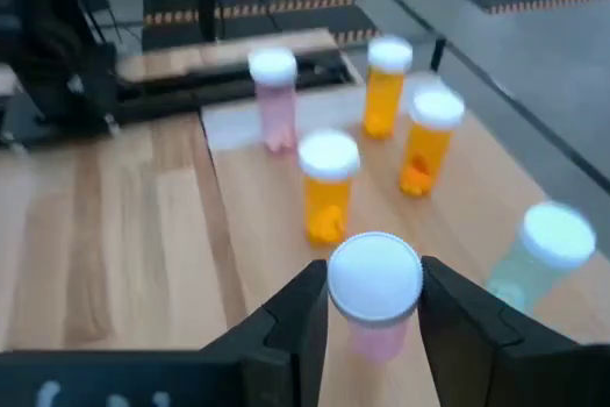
Query: Suppose a coordinate system puts the white cap at 373,262 at a lower x than the small pink bottle at 273,64. Toward which image side, left or right, does x increase?
Result: left
Query: If this photo were rotated a quarter turn counterclockwise, would the white cap at 373,262 end up below or above the small pink bottle at 273,64?
Result: above
Query: If the big orange medicine bottle at 389,50 and the white cap at 373,262 were lined up directly in front of the lens without changing how far each is from it, which would be at least partly hidden, the big orange medicine bottle at 389,50 or the white cap at 373,262?
Result: the big orange medicine bottle
